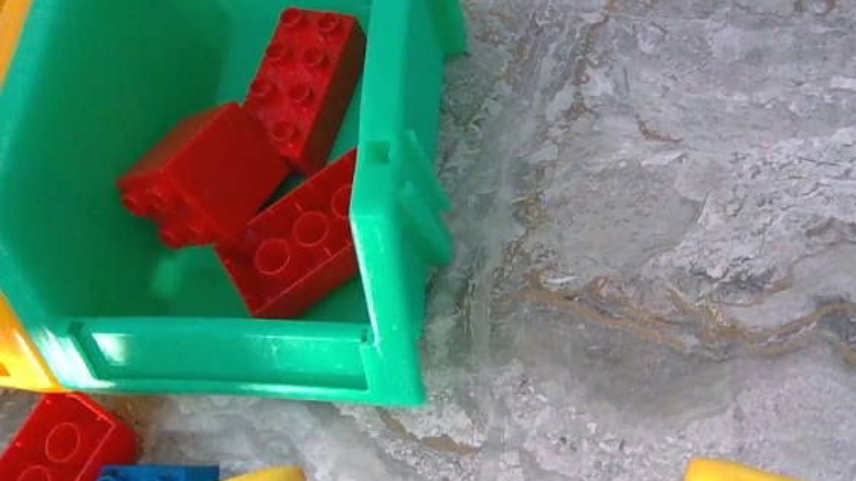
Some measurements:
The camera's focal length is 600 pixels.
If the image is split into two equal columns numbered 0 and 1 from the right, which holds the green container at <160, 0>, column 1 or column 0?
column 1
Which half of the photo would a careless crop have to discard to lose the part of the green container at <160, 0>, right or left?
left
